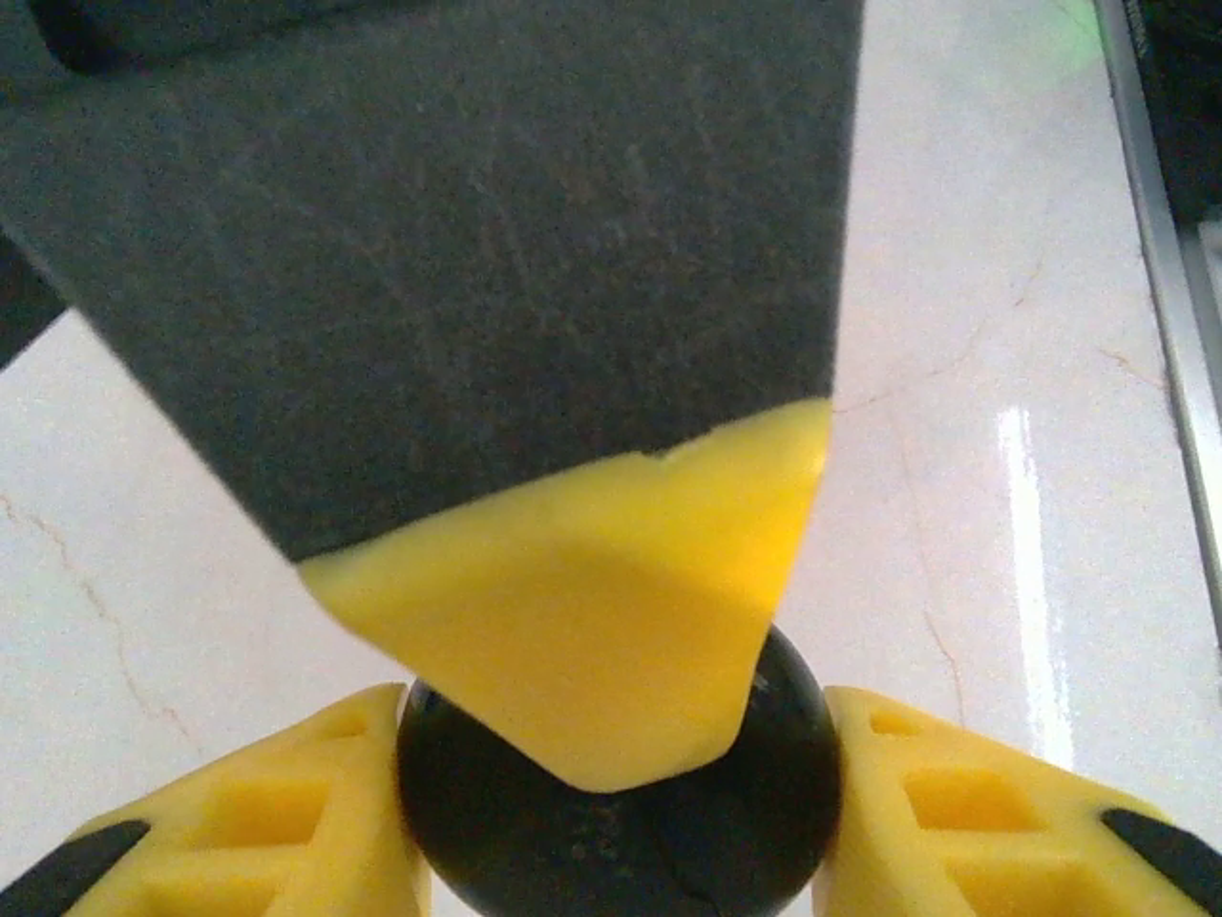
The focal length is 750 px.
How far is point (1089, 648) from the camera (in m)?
0.235
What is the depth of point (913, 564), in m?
0.252
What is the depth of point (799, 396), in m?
0.046
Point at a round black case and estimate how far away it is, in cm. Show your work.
Position in the image: (613, 854)
Edge pixels: (411, 828), (840, 763)
Apparent span = √((840 − 411)² + (828 − 763)²) = 434 px
Real span ≈ 4.4 cm
Depth = focal length × real span ÷ apparent span = 750 × 4.4 ÷ 434 = 7.6 cm
